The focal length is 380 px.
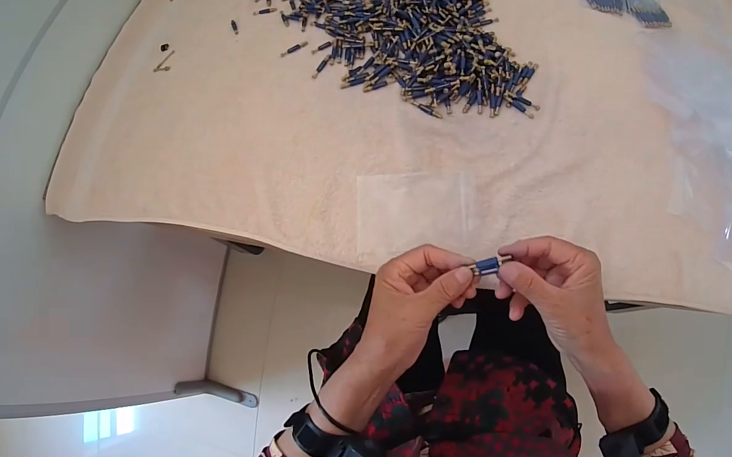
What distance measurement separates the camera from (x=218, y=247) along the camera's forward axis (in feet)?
4.04

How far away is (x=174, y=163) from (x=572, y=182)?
1.624 ft

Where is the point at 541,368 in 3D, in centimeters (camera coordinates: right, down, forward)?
(25.3, 20.8, 48.9)

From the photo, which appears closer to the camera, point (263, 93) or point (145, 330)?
point (263, 93)

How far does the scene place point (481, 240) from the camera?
36.0 cm

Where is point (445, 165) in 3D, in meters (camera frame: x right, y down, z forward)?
(0.083, -0.066, 0.389)

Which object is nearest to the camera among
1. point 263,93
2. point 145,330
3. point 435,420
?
point 435,420

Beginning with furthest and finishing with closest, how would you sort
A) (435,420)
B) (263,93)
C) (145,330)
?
(145,330), (263,93), (435,420)

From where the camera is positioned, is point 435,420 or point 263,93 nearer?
point 435,420

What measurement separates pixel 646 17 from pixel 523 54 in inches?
10.02

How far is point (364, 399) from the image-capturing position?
12.20 inches

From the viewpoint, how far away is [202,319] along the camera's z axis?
3.856 feet

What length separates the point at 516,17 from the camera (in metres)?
0.44

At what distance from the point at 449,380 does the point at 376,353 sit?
24.5 cm

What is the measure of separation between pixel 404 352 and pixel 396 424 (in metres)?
0.19

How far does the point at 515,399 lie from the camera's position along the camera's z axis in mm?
439

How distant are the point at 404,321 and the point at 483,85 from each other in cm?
28.2

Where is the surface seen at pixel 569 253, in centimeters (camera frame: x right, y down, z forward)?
(16.2, 1.9, 27.4)

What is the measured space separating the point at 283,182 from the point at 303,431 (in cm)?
26.2

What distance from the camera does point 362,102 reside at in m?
0.43

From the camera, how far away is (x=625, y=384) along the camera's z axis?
24.9 cm

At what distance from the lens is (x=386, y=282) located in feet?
1.03
